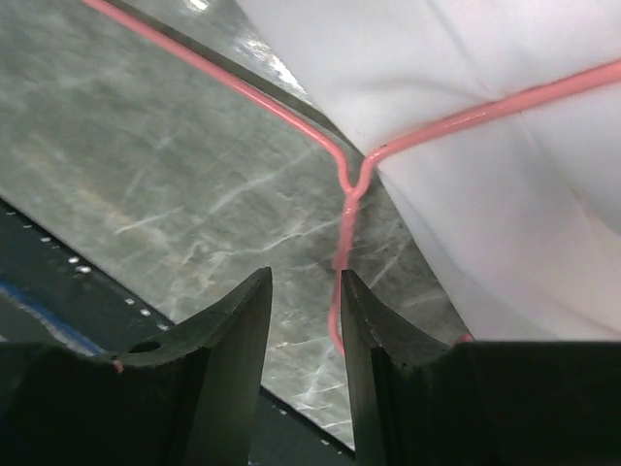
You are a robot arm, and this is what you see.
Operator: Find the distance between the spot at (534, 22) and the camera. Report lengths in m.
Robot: 0.089 meters
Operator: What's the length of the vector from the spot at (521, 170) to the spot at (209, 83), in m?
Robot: 0.117 meters
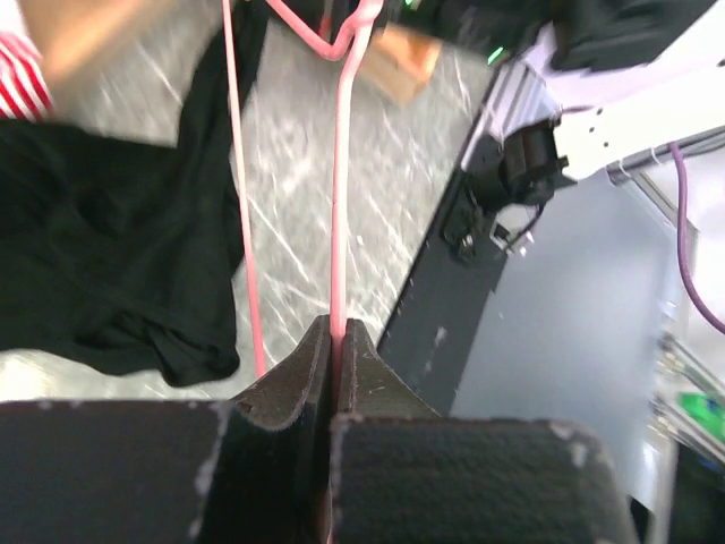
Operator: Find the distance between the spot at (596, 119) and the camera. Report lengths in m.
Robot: 0.449 meters
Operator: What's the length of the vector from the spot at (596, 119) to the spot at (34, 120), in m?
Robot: 0.495 meters
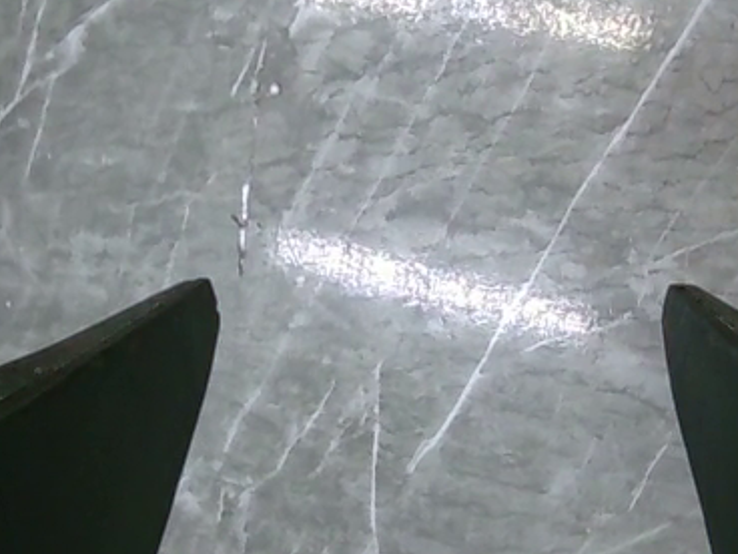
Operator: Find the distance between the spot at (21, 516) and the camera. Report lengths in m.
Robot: 0.094 meters
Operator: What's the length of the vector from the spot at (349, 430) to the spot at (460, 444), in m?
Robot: 0.053 meters
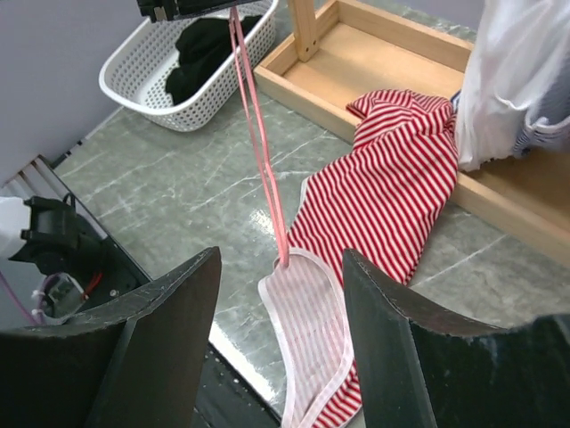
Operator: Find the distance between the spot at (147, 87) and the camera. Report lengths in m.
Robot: 0.724 meters
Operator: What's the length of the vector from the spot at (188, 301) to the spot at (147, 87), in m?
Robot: 0.734 meters
